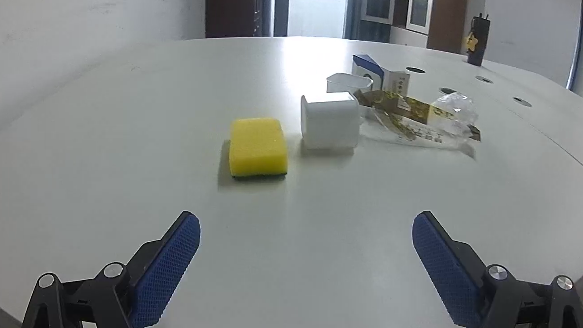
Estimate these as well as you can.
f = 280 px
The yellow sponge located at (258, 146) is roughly 5.5 centimetres across.
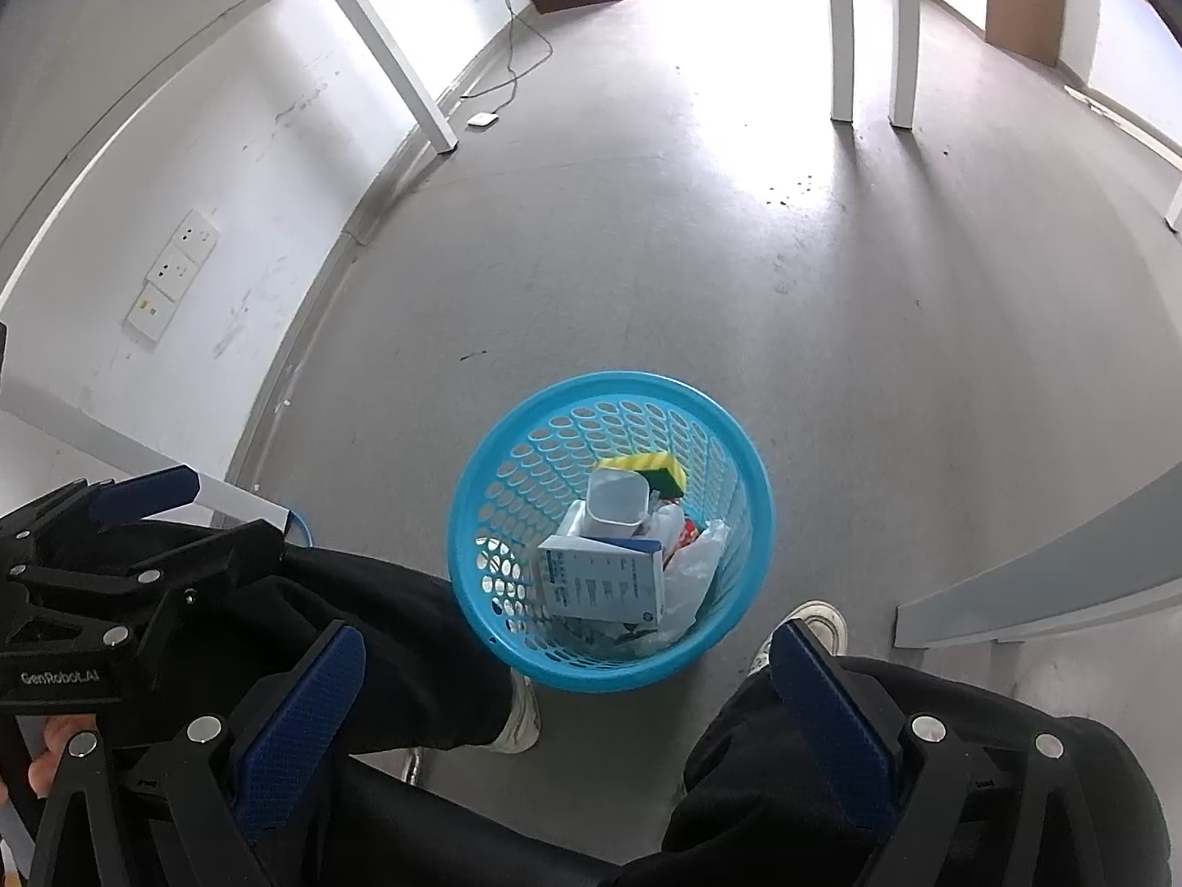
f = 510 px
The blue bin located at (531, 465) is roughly 25.7 centimetres across.
